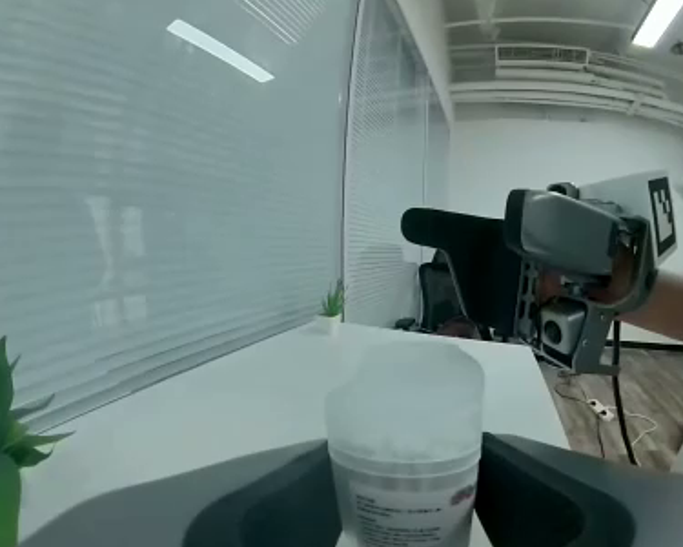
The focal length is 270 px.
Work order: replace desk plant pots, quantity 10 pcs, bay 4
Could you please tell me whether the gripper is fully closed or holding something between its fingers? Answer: Partly open, holding something
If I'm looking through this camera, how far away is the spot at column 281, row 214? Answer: It's 0.7 meters away.
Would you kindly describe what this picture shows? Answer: A gripper holds a translucent white plastic container with a printed label over a white table, with small green plants, a blind-covered glass wall and another hand-held gripper device in view.
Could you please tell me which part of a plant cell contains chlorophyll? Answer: The chloroplast
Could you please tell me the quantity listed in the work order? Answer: 10 pcs
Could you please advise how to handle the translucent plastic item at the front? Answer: Grip gently and keep upright
